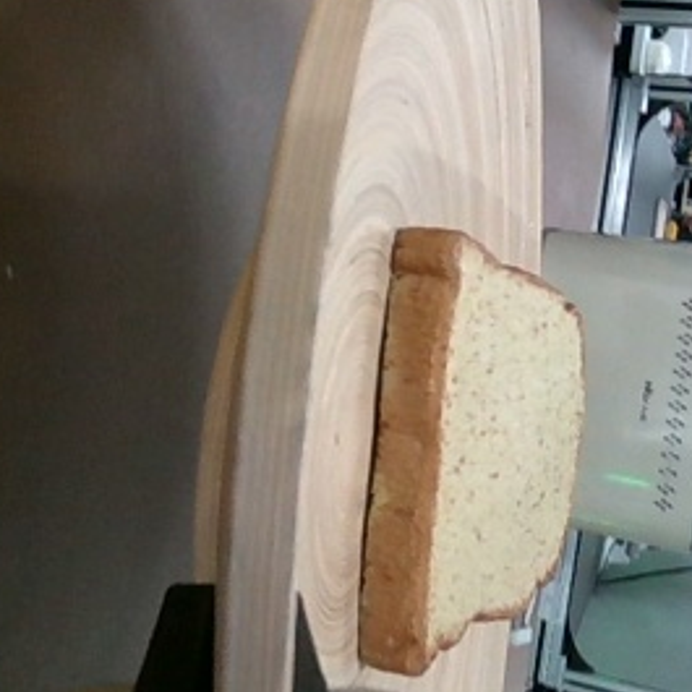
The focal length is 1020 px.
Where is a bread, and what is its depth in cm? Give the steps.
Position in the image: (484, 343)
Edge pixels: (458, 638), (495, 259)
Apparent size = sqrt((495 - 458)**2 + (638 - 259)**2) = 381 px
Actual size ~ 8.2 cm
Depth = focal length * actual size / apparent size = 1020 * 8.2 / 381 = 22.0 cm
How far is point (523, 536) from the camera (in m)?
0.242
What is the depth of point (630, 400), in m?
0.790
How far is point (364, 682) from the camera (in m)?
0.205
